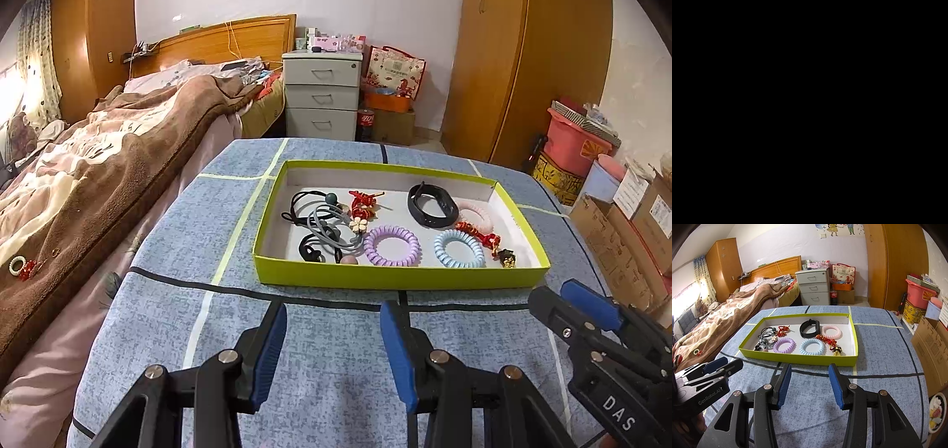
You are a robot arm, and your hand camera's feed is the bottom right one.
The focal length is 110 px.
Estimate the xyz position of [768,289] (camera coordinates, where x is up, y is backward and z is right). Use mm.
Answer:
(489, -906, -393)

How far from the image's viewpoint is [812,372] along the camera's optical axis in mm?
191

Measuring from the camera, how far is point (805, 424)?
0.399 ft

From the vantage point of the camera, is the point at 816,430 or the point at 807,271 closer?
the point at 816,430

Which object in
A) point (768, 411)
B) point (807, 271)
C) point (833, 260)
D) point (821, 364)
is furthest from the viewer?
point (833, 260)

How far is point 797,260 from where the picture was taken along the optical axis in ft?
4.330

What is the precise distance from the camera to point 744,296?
1.226 meters

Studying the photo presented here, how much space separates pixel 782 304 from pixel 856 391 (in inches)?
43.03

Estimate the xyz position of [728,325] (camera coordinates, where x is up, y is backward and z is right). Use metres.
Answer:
(0.105, -0.581, -0.568)

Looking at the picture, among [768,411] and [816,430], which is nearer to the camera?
[768,411]

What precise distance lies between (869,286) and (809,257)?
3.369ft

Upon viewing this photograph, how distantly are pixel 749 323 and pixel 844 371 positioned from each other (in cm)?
39.5

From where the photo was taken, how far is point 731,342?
1.013 ft

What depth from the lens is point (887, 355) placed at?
18.6 cm

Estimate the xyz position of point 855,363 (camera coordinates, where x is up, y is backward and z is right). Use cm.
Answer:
(-4.7, -19.1, 9.1)

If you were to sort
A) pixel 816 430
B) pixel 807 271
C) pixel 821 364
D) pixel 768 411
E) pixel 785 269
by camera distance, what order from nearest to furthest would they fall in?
1. pixel 768 411
2. pixel 816 430
3. pixel 821 364
4. pixel 807 271
5. pixel 785 269

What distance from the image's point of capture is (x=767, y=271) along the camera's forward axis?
5.062 feet

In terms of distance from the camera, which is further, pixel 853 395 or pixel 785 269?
pixel 785 269

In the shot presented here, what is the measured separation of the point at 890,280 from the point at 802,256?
4.519 feet

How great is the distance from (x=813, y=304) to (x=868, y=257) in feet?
3.693

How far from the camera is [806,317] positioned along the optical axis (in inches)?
12.05

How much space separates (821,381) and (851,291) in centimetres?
152.6

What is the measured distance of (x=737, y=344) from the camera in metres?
0.293
